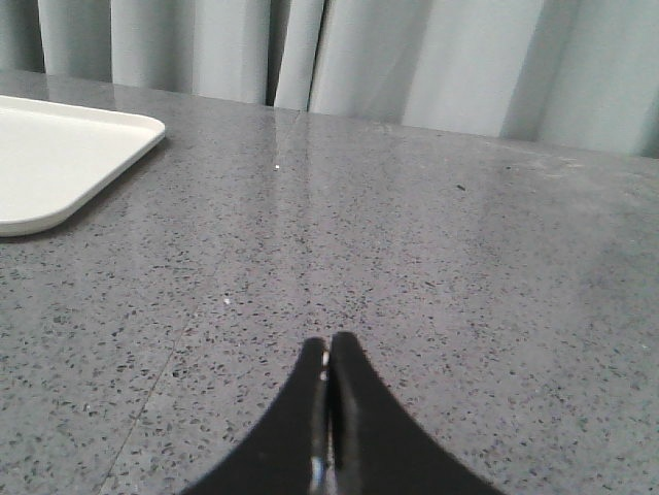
After going 39 cm forward, am I still short of the plate at <62, 166>?
a) Yes
b) No
Answer:
b)
Which way is the plate at <62, 166>, left or right of the gripper jaws?
a) left
b) right
Answer:
a)
